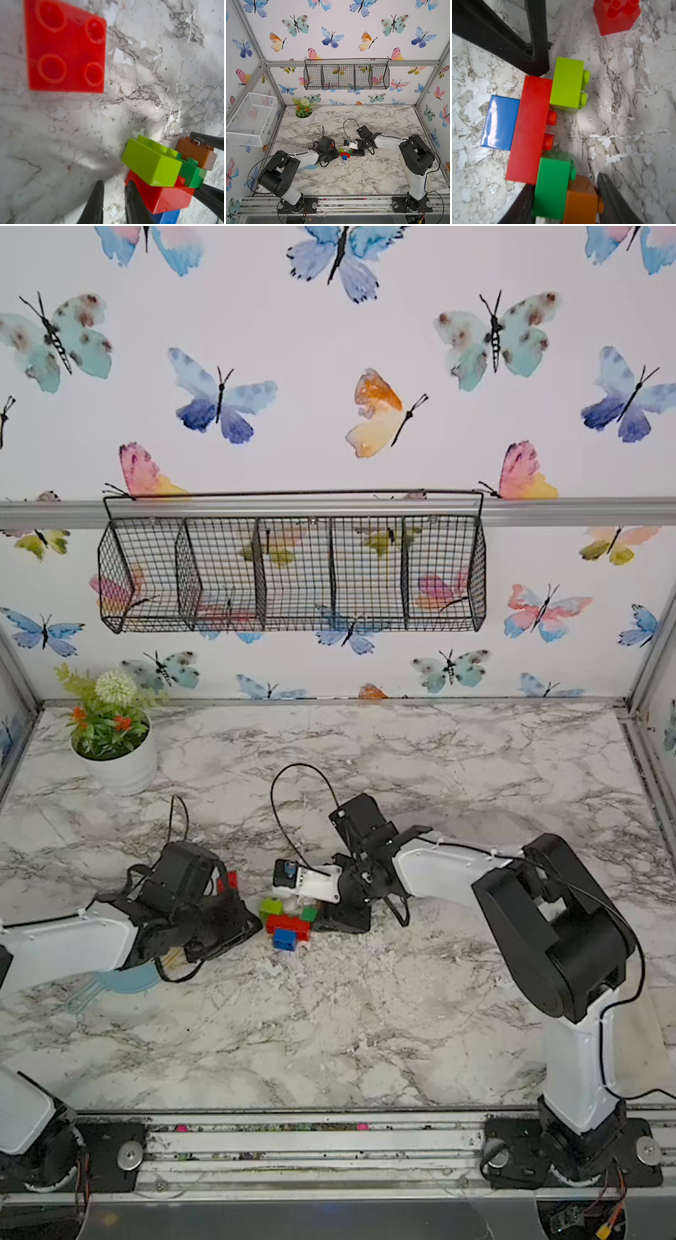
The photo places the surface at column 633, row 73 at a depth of 12.1 cm.
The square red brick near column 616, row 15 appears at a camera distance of 10.6 cm.
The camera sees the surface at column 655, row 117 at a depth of 11.6 cm.
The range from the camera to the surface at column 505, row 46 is 7.6 cm.
